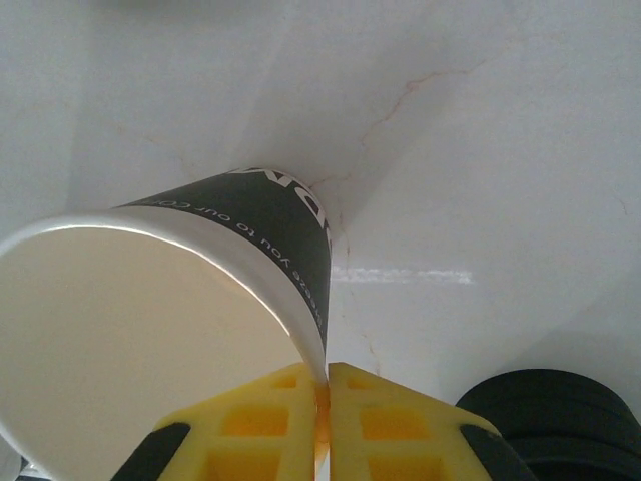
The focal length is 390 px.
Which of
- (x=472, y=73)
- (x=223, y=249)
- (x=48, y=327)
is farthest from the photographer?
(x=472, y=73)

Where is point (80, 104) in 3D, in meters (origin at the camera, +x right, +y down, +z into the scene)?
(-0.112, -0.064, 0.183)

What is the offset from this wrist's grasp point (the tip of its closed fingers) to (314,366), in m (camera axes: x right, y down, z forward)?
(-0.002, -0.008, -0.014)

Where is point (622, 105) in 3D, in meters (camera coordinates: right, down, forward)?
(0.109, -0.048, 0.139)

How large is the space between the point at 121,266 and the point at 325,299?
62mm

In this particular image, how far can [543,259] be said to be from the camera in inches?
6.56

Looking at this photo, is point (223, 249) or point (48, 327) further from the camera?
point (48, 327)

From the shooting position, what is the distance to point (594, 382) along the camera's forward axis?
0.183 metres

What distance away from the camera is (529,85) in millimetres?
143

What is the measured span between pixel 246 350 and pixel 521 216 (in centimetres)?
12.1

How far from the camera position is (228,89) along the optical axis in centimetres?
16.6

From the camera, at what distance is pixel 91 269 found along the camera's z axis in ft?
0.355

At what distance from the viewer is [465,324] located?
0.186 meters

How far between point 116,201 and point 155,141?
0.138 ft

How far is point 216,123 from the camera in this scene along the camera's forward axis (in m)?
0.173

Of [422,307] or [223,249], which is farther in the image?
[422,307]

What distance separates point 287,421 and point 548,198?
14.0cm

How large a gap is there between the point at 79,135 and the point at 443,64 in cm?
16.9

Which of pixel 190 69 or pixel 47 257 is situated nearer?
pixel 47 257

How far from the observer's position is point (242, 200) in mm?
108

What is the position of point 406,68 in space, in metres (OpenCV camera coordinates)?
(0.033, -0.066, 0.149)

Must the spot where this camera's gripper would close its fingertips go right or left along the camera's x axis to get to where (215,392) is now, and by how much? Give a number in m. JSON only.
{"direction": "left", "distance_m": 0.036}

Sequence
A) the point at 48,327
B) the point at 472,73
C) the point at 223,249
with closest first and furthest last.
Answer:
the point at 223,249 < the point at 48,327 < the point at 472,73

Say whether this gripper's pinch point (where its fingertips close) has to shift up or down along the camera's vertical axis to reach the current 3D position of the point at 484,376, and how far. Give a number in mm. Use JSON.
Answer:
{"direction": "down", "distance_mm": 34}

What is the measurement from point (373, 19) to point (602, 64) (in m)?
0.082

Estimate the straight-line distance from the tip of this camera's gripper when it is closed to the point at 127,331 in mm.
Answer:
69

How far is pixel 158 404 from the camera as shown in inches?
4.90
